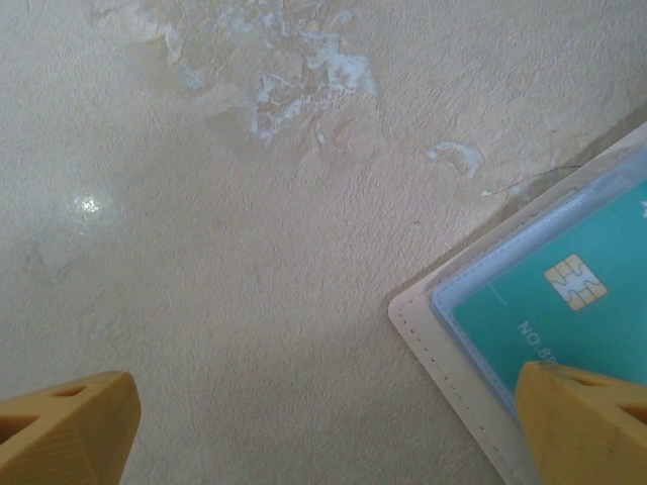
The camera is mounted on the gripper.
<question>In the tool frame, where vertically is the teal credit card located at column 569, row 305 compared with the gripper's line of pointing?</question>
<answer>0.7 inches up relative to the gripper axis.</answer>
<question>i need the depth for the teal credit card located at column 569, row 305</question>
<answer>It's 3.6 inches away.</answer>
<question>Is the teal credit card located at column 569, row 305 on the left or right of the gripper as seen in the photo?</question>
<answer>Should be right.</answer>
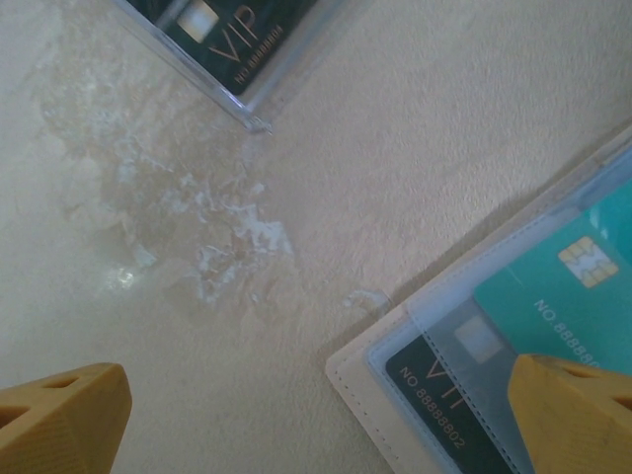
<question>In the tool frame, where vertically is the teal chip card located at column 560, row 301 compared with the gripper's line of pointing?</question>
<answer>0.4 inches up relative to the gripper axis.</answer>
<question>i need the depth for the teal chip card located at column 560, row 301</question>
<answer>It's 4.0 inches away.</answer>
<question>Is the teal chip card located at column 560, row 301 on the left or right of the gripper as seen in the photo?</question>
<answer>Should be right.</answer>
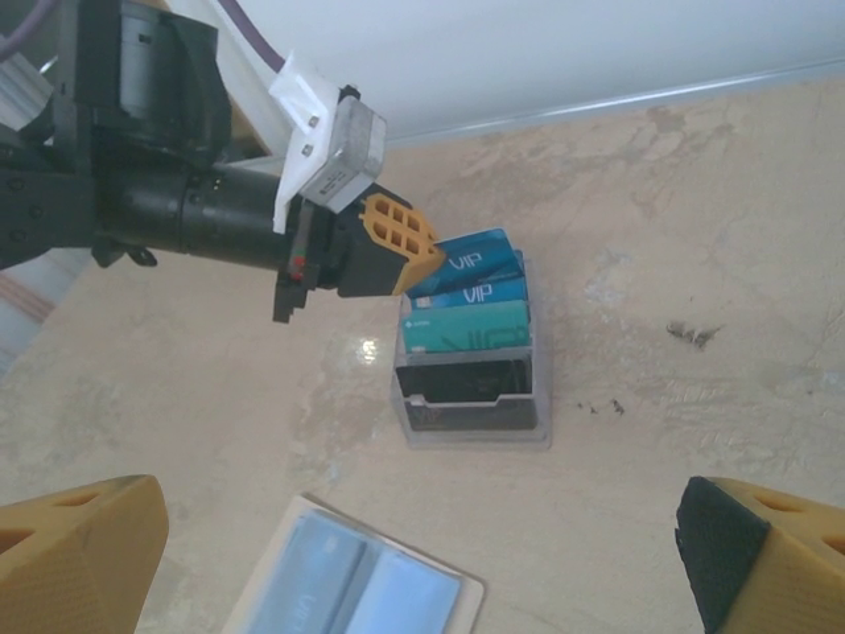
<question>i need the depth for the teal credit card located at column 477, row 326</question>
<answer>It's 14.5 inches away.</answer>
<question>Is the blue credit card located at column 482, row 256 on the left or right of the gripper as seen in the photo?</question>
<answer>Should be right.</answer>
